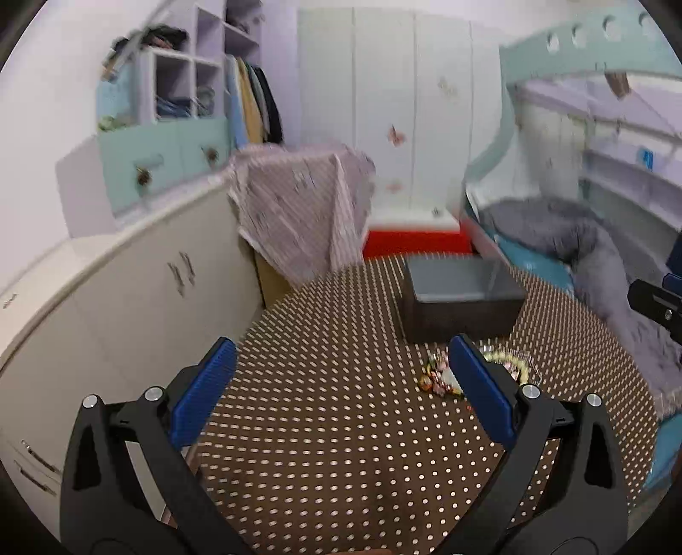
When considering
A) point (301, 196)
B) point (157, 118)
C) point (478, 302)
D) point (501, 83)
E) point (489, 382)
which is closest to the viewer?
point (489, 382)

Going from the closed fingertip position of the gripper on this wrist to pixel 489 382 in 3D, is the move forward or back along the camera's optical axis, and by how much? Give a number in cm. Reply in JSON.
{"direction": "back", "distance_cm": 5.8}

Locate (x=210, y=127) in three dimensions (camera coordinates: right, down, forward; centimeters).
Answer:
(-57.1, -59.0, 92.6)

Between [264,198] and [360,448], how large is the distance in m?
1.051

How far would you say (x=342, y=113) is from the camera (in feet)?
4.930

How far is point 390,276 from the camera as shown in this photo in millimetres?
421

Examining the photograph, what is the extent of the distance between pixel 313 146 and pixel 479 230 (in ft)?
3.546

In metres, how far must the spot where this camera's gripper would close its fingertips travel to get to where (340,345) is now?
0.175

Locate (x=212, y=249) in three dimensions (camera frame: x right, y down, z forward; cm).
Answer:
(-48.8, -5.6, 90.8)

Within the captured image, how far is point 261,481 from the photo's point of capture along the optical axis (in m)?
0.150

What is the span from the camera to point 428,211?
167.0 centimetres

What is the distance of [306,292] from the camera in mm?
390

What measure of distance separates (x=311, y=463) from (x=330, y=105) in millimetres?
1764

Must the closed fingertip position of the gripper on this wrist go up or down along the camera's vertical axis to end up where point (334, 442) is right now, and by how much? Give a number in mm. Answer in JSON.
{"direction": "down", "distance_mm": 118}

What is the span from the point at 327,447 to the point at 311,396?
59mm

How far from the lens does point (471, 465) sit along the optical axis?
0.153 meters

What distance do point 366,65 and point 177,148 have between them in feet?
4.153

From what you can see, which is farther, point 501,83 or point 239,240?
point 501,83

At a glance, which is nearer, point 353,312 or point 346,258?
point 353,312

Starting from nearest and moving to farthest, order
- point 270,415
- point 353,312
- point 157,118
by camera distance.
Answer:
point 270,415, point 353,312, point 157,118

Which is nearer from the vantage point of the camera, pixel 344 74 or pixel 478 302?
pixel 478 302

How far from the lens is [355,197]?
1364 millimetres

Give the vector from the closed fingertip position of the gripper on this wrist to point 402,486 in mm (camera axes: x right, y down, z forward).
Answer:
(47, 138, 17)

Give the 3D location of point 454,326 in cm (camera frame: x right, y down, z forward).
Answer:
(12.8, 7.2, 27.8)

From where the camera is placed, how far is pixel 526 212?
1244 millimetres

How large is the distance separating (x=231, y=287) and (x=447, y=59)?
6.049 ft

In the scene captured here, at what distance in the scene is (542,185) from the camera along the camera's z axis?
1510 mm
